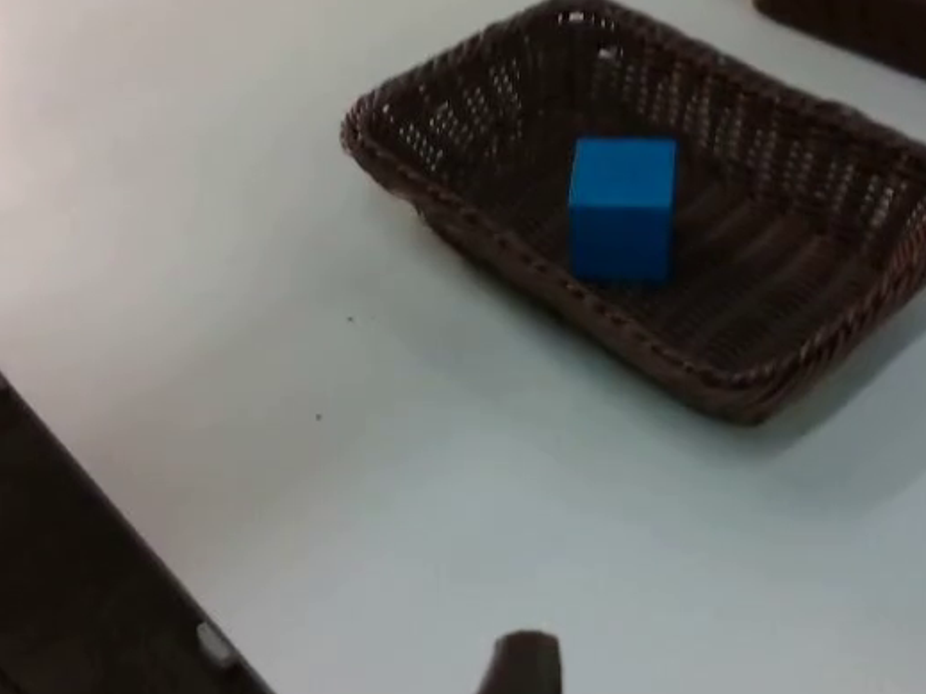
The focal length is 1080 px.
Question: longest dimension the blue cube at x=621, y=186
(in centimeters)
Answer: Roughly 7.0 cm.

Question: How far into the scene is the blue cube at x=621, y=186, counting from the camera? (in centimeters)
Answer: Roughly 52.0 cm.

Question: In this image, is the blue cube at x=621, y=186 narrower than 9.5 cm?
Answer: Yes.

